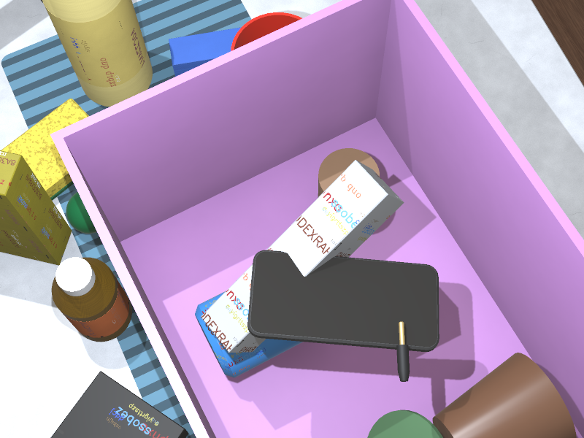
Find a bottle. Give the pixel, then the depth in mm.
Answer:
(91, 298), 760 mm

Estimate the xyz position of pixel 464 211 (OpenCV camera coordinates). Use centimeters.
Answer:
(15.4, -0.7, 80.7)

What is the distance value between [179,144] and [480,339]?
0.327 metres

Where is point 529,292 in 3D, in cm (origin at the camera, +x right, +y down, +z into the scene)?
(19.8, 6.1, 75.3)

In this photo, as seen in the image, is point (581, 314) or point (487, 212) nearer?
point (581, 314)

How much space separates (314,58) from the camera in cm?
75.7

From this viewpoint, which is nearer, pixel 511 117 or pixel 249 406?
pixel 249 406

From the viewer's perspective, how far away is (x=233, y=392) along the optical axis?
817 mm

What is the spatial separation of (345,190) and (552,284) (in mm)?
177

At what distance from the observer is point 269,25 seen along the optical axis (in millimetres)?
862

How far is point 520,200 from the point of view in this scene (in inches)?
26.98

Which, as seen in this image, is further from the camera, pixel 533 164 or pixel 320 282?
pixel 533 164

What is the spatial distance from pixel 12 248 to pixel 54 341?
0.317 feet

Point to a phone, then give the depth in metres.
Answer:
(344, 302), 0.691 metres

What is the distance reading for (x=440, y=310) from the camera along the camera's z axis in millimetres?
842

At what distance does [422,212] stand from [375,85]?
0.132 meters

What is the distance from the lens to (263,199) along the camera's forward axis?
889 mm

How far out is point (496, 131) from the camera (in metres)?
0.669

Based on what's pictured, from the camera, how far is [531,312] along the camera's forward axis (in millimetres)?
769
